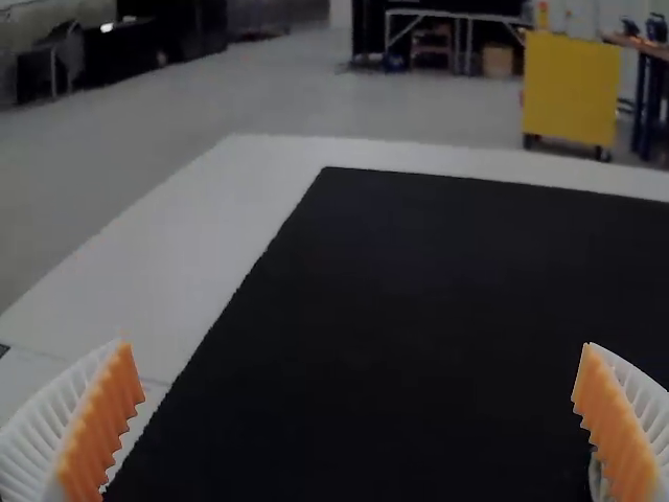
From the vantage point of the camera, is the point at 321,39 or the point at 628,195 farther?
the point at 321,39

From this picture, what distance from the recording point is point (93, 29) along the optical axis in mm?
5795

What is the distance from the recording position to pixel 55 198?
10.381 feet

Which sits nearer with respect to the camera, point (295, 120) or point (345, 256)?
point (345, 256)

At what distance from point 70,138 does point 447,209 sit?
4643mm

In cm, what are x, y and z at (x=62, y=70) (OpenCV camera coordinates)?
(-358.5, -229.3, 567.7)

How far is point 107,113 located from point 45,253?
122.20 inches

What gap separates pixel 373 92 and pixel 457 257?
17.271ft

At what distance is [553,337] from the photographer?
49.2 cm

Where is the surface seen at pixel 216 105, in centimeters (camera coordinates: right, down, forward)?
(-134.9, -146.8, 510.8)

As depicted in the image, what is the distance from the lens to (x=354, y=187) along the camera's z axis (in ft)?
2.730

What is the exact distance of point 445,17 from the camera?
6.796m

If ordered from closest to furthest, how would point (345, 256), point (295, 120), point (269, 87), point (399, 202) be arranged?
point (345, 256), point (399, 202), point (295, 120), point (269, 87)

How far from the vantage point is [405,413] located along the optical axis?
1.322ft

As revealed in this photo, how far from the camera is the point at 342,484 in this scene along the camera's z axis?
1.109 feet

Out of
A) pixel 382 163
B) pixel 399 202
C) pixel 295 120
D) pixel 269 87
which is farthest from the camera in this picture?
pixel 269 87

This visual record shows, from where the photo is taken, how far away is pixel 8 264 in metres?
2.413

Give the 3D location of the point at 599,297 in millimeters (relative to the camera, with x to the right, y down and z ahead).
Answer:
(249, 38, 556)

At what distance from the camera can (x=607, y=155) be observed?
13.063 ft

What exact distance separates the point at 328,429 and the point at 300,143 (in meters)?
0.751

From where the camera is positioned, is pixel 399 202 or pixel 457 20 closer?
pixel 399 202

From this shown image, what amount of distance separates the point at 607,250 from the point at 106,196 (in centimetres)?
311.8

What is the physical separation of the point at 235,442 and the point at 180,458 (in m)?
0.041
